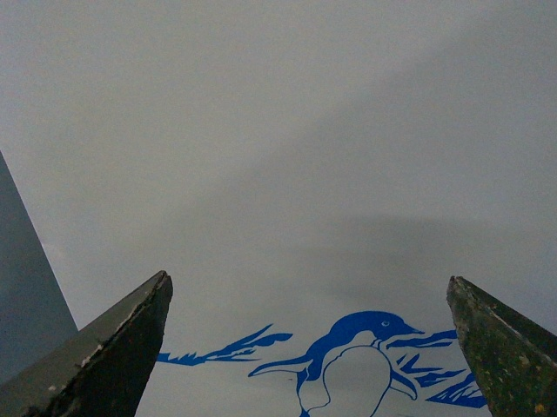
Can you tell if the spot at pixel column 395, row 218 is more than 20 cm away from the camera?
no
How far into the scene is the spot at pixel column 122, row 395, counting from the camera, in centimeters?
7.6 cm
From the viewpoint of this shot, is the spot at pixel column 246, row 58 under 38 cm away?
yes
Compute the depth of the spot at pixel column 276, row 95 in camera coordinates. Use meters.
0.155 m
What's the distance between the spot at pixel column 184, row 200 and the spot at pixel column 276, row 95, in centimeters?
7.2 cm
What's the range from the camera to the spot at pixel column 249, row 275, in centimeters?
19.8 cm
